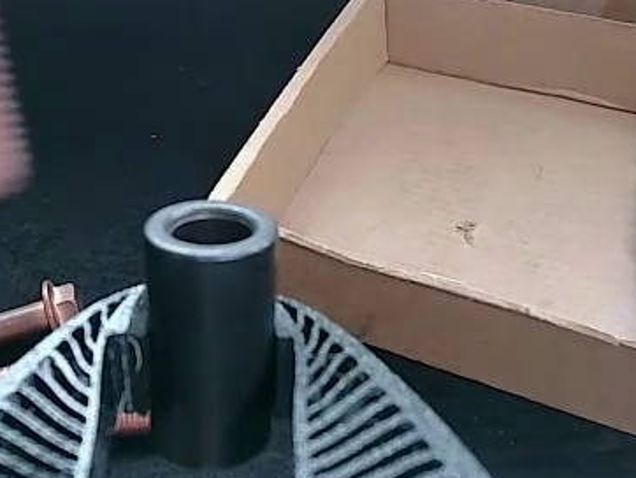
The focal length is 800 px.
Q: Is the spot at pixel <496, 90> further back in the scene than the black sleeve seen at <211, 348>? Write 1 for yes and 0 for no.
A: 1
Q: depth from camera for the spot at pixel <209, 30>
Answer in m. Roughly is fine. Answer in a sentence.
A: The distance between the lens and the spot at pixel <209, 30> is 0.39m.
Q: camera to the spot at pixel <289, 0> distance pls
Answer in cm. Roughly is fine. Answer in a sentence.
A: In this image, the depth of the spot at pixel <289, 0> is roughly 41cm.
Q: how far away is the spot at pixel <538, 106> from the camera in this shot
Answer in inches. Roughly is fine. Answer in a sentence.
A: The camera sees the spot at pixel <538, 106> at a depth of 13in.
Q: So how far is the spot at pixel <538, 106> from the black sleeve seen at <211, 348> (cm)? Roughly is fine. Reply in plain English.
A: Straight-line distance, the spot at pixel <538, 106> to the black sleeve seen at <211, 348>: 26cm.
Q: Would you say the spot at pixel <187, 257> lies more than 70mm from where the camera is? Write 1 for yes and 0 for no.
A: 1
